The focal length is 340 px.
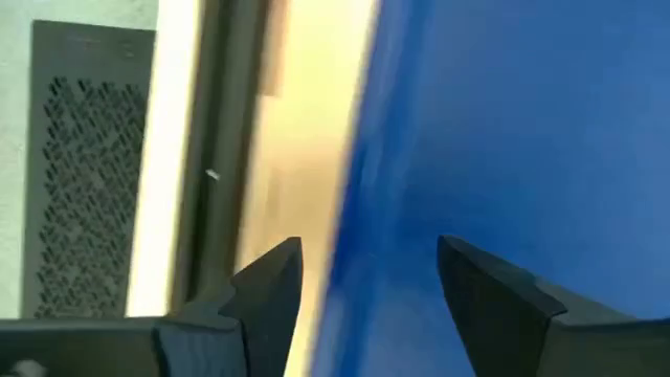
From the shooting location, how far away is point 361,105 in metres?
0.136

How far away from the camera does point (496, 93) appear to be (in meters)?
0.131

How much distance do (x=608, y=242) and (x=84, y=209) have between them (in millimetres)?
224

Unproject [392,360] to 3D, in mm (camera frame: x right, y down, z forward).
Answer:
(23, 71, 142)

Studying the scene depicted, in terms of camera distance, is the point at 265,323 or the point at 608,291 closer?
the point at 265,323

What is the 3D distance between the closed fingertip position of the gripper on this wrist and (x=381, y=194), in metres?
0.035

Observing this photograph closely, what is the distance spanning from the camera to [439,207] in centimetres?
13.6

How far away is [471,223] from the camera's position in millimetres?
135

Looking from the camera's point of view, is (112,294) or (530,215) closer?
(530,215)

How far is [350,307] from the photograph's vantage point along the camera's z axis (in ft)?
0.466

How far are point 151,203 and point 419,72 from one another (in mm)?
125

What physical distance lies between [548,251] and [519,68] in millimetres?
72

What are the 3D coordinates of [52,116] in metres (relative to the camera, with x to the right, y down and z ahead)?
(-0.129, -0.034, 0.152)

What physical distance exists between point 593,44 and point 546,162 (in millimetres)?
46

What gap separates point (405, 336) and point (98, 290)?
14.2 cm

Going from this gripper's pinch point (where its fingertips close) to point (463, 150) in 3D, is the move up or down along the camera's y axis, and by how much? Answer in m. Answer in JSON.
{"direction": "up", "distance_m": 0.035}

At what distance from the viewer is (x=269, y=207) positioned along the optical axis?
141 millimetres

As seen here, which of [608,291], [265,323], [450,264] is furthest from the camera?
[608,291]

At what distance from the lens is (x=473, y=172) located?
134mm

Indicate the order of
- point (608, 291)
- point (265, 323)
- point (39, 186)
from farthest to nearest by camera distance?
point (39, 186) → point (608, 291) → point (265, 323)

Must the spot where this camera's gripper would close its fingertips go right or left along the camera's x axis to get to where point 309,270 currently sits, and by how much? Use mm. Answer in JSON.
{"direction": "left", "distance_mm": 22}

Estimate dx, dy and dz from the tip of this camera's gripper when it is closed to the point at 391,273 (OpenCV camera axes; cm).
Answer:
(1.2, 1.5, 3.0)

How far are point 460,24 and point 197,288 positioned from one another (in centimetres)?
15.3

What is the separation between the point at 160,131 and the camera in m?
0.144

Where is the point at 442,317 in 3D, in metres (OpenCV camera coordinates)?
(0.043, 0.052, 0.139)

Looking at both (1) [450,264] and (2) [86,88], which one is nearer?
(1) [450,264]

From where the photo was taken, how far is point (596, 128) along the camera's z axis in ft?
0.418
